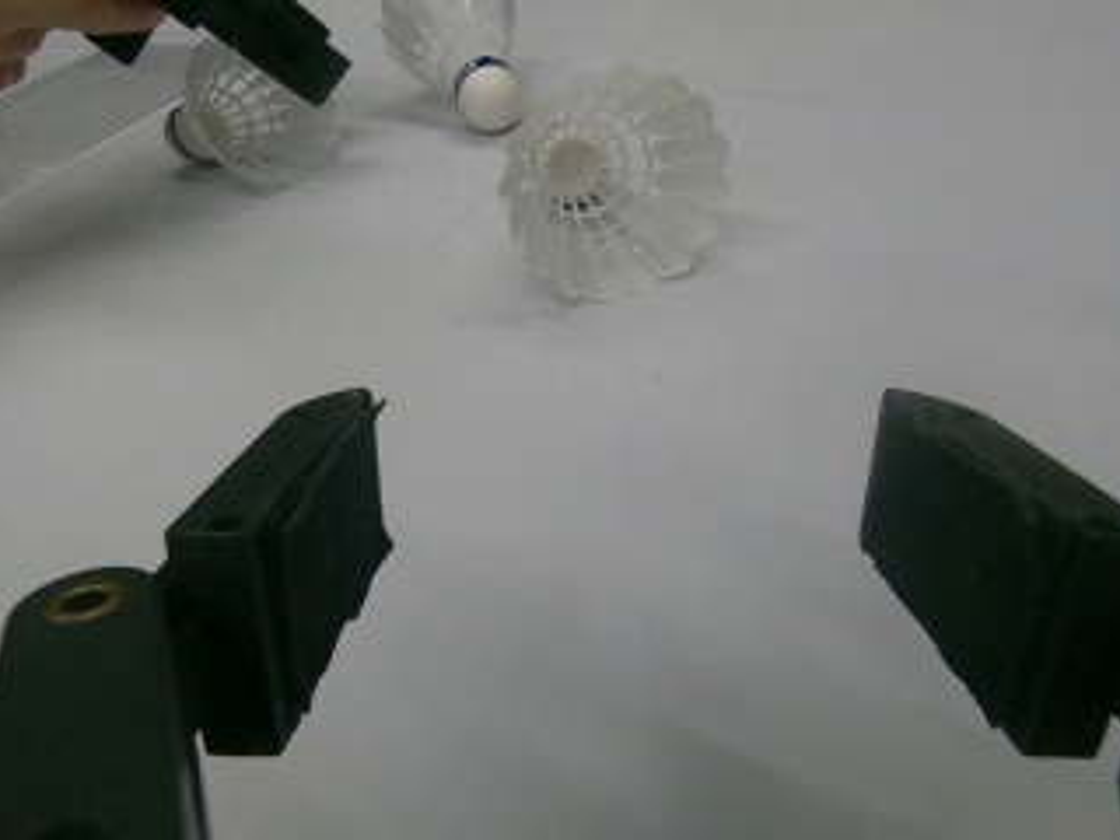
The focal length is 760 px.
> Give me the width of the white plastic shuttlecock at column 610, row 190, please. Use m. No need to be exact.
0.06
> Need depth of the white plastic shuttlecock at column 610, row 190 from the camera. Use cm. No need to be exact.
22
